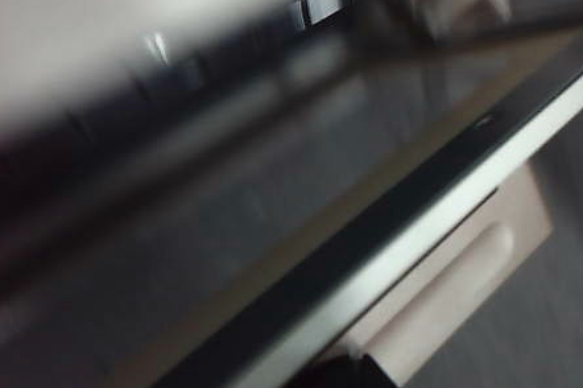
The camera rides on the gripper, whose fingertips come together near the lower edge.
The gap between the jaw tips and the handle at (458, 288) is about 0.041 meters.
